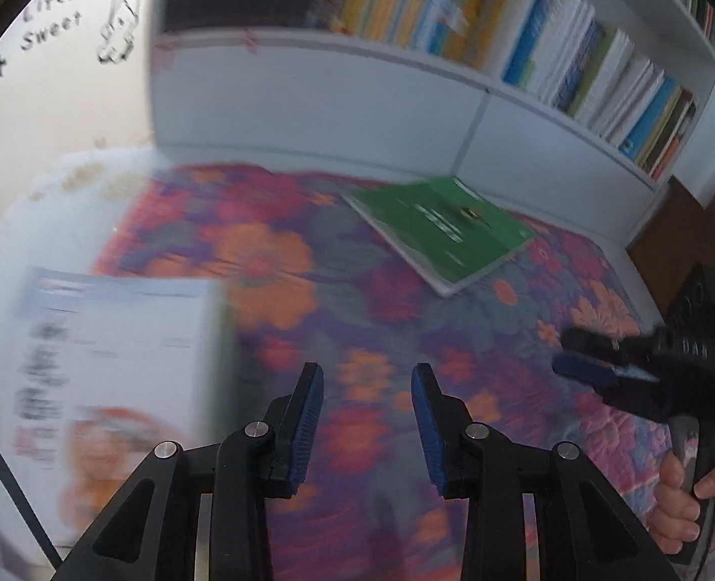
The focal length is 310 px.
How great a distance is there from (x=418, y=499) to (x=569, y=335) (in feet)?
0.479

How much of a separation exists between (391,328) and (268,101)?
0.347 m

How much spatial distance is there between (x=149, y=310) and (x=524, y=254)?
0.412 m

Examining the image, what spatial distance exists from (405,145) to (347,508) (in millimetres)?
447

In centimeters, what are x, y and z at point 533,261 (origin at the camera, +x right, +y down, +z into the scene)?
(23.5, -4.0, 36.7)

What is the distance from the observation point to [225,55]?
296 mm

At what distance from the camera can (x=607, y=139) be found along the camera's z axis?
399mm

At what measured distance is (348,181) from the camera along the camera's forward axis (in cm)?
39.0

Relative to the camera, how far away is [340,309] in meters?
0.255

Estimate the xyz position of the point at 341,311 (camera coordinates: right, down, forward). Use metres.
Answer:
(-0.013, 0.017, 0.255)

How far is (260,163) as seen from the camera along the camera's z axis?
390mm

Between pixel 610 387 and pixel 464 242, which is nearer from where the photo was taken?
pixel 610 387

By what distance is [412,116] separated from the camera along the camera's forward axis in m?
0.386

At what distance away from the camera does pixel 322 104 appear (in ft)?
1.212

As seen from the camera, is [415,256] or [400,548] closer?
[400,548]

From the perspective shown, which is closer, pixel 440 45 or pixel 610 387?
pixel 610 387

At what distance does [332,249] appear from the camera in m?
0.296

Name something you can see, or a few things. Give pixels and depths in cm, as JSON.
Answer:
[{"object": "floral quilted cloth", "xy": [267, 259], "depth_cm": 27.1}]
